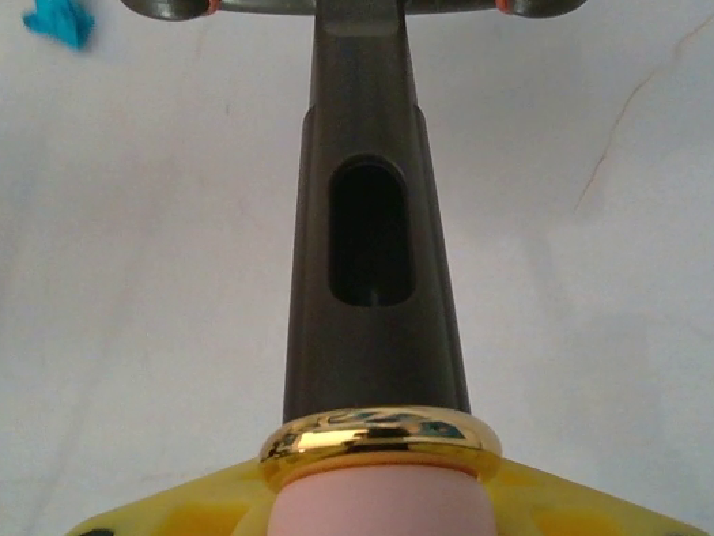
Input: Okay, the surface at 552,275 versus the surface at 293,211: which one's closer to the camera?
Output: Going with the surface at 552,275.
Input: For this image, is the camera closer to the surface at 635,358 or not, when compared with the surface at 93,320?
Output: yes
Input: Find which of the surface at 305,476 and the surface at 38,199 lies farther from the camera.
Output: The surface at 38,199, it's more distant.
Input: What depth would a depth sensor at the camera report for the surface at 444,367 in m?
Output: About 0.068 meters from the camera.
Input: how far is the surface at 635,358 from the surface at 444,367 in real life
I need it in m.
Output: I get 0.202 meters.
Input: Estimate how far the surface at 552,275 lies from the surface at 38,199 in the physical scene. I need it in m.
Output: It comes to 0.380 meters.
Input: What's the length of the vector from the surface at 93,320 to the surface at 293,211 in m?
Output: They're about 0.174 meters apart.
